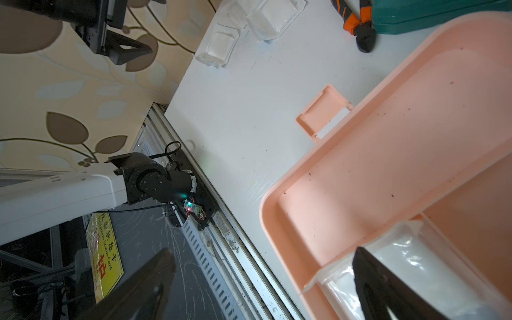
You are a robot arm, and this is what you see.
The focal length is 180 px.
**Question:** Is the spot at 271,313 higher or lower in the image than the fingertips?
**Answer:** Lower.

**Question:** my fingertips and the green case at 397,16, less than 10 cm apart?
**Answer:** No.

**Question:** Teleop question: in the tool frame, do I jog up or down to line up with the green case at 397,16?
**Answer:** Up.

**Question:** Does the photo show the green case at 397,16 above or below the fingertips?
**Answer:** Above.

